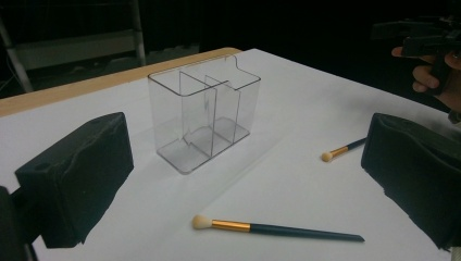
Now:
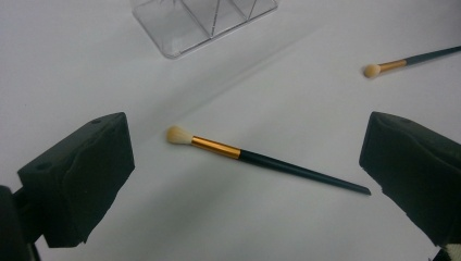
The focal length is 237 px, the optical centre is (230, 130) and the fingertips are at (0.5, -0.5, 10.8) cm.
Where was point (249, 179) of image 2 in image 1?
[262, 246]
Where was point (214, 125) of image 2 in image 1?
[226, 211]
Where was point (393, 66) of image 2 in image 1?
[340, 152]
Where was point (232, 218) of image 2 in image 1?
out of view
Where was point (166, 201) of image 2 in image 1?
out of view
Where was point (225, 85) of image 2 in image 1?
[228, 184]
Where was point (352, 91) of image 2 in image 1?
[319, 172]
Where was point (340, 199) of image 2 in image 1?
[341, 249]
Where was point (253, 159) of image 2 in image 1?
[262, 229]
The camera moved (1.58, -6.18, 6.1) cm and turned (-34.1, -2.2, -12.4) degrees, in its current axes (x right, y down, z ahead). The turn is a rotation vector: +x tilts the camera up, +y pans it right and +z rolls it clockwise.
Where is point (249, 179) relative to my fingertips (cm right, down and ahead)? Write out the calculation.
In image 1: (262, 246)
Lens distortion: small
Corrected for the turn = (262, 246) rotated by (34.1, 2.2, 12.4) degrees = (259, 102)
Disparity in y = 102 - 179 = -77 px
Pixels from centre = 102 - 130 = -28 px
Depth = (focal length * move down - pixels from centre * move ahead) / disparity = (237 * (-6.18) - (-28) * 6.1) / (-77) = (-1464.66 - (-170.8)) / (-77) = -1293.86 / (-77) = 16.8 cm
Right of the camera = (x - centre x) * depth / focal length = (249 - 230) * 16.8 / 237 = 1.3 cm
Down from the camera = (y - centre y) * depth / focal length = (179 - 130) * 16.8 / 237 = 3.5 cm
Offset = (right, down, depth) - fingertips = (1.3, 3.5, 16.8) - (0.5, -0.5, 10.8) = (0.8, 4.0, 6.0) cm
Between the fingers? no
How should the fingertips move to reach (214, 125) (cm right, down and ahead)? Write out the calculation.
In image 1: (226, 211)
Lens distortion: small
Corrected for the turn = (226, 211) rotated by (34.1, 2.2, 12.4) degrees = (234, 65)
Disparity in y = 65 - 125 = -60 px
Pixels from centre = 65 - 130 = -65 px
Depth = (focal length * move down - pixels from centre * move ahead) / disparity = (237 * (-6.18) - (-65) * 6.1) / (-60) = (-1464.66 - (-396.5)) / (-60) = -1068.16 / (-60) = 17.8 cm
Right of the camera = (x - centre x) * depth / focal length = (214 - 230) * 17.8 / 237 = -1.2 cm
Down from the camera = (y - centre y) * depth / focal length = (125 - 130) * 17.8 / 237 = -0.4 cm
Offset = (right, down, depth) - fingertips = (-1.2, -0.4, 17.8) - (0.5, -0.5, 10.8) = (-1.7, 0.1, 7.0) cm
Between the fingers? no
